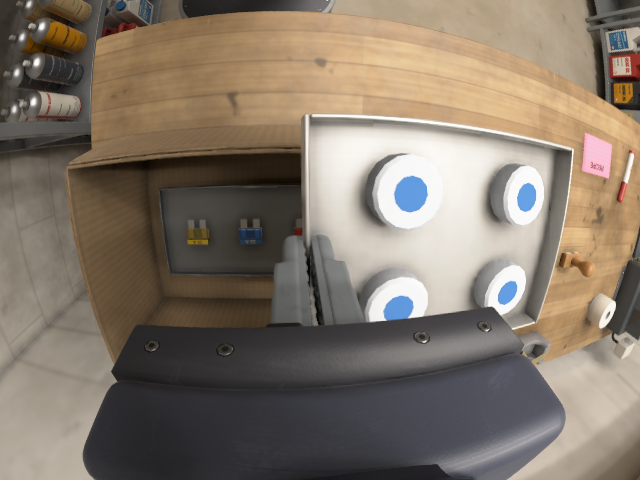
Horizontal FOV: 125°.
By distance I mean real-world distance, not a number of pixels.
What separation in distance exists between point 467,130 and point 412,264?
0.09 meters

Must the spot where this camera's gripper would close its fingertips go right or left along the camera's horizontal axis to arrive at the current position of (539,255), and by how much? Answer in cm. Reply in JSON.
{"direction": "right", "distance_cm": 19.1}

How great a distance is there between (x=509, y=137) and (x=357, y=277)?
0.430 feet

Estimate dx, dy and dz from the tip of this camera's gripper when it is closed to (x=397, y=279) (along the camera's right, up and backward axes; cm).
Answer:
(5.2, -1.7, -0.1)

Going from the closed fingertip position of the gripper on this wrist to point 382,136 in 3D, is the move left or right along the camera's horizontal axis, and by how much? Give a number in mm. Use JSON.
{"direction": "right", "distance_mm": 42}

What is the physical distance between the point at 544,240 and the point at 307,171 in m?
0.20

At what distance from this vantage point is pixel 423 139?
0.16 m

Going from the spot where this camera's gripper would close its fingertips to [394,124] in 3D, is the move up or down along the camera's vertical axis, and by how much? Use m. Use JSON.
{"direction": "up", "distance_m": 0.071}

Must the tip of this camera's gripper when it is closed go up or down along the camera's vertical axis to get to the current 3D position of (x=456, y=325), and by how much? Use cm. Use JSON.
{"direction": "down", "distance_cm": 1.8}

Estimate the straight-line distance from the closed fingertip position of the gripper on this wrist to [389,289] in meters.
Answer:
0.05

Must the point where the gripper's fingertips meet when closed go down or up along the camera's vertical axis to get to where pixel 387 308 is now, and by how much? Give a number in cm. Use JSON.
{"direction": "down", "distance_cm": 3.4}

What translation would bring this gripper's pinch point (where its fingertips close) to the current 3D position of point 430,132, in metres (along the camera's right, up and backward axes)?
(0.072, 0.069, 0.008)

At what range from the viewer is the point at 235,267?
380 millimetres

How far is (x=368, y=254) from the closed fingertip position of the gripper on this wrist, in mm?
39

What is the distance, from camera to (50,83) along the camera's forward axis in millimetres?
465

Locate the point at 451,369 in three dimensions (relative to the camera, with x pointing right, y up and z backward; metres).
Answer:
(0.032, -0.031, -0.062)

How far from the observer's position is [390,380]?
0.06m

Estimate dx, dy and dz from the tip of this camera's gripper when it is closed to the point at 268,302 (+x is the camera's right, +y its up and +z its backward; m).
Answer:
(-0.064, -0.080, -0.231)

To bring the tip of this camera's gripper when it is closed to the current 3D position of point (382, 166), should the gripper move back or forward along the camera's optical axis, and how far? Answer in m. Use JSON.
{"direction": "back", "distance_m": 0.019}

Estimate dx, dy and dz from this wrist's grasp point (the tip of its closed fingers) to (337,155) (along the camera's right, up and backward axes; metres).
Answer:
(0.017, 0.052, 0.009)
